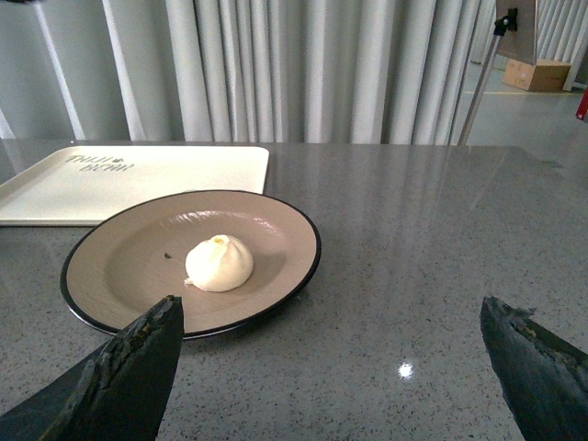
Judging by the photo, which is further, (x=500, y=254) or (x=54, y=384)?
(x=500, y=254)

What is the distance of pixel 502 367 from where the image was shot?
0.296 ft

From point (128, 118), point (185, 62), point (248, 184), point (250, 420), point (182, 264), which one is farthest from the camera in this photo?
point (128, 118)

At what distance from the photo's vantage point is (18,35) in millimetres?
671

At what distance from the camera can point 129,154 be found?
2.154ft

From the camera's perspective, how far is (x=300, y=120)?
0.745m

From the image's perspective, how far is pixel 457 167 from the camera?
2.063 feet

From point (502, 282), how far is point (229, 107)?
562mm

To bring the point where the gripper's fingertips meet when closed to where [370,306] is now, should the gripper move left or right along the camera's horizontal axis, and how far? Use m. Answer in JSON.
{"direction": "right", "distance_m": 0.062}

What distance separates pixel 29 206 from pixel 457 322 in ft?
1.778

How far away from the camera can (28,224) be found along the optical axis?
0.448 m

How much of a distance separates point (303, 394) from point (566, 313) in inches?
9.92

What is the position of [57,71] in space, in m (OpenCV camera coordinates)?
(-0.438, -0.285, 0.670)

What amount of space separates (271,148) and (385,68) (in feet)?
0.844

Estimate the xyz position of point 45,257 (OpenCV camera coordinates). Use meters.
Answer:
(-0.270, 0.036, 0.393)

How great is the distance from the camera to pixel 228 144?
2.358 ft

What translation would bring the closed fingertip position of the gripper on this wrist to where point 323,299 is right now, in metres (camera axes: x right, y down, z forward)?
(0.020, 0.047, 0.241)

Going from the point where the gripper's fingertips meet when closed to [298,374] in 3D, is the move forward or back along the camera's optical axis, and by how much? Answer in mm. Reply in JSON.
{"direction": "forward", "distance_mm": 169}

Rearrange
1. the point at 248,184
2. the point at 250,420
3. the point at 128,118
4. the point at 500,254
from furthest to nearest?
the point at 128,118, the point at 248,184, the point at 500,254, the point at 250,420

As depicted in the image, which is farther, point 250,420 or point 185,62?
point 185,62

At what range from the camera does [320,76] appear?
0.680 meters

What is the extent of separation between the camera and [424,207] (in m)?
0.502

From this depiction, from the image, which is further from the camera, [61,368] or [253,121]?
[253,121]

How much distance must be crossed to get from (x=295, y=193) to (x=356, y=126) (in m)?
0.284

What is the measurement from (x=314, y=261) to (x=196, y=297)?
0.108m

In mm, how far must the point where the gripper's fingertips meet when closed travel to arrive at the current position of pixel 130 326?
49

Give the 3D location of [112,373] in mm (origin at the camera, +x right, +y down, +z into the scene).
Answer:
(-34, 28, 68)
